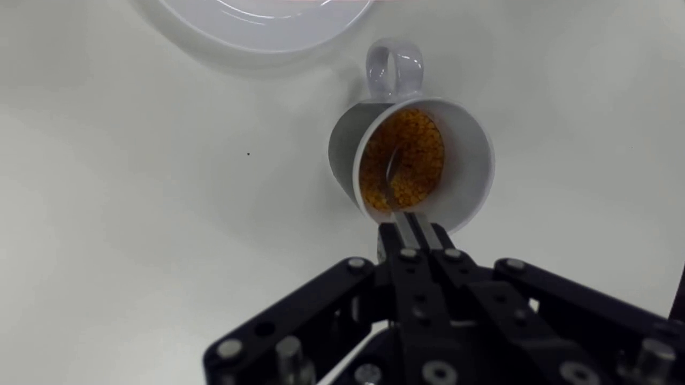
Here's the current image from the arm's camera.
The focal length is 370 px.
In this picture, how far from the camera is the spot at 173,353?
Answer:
32.6 centimetres, roughly.
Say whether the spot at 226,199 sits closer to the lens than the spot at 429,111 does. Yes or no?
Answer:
No
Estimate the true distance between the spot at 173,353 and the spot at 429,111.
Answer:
Roughly 29.7 centimetres.
